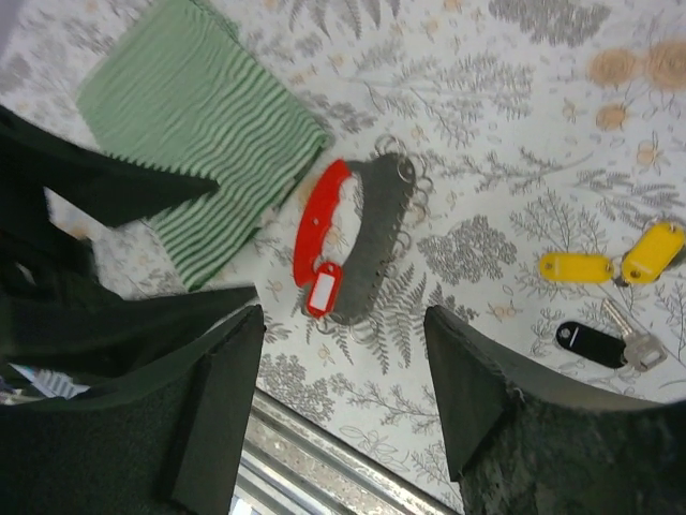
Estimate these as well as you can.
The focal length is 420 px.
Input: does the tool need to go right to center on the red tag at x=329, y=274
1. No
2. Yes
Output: 1
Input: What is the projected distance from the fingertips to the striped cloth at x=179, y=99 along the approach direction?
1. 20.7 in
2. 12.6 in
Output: 2
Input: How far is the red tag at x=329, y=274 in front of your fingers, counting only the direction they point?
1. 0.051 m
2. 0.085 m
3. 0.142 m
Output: 3
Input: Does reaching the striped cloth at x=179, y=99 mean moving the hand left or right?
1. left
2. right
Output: 1
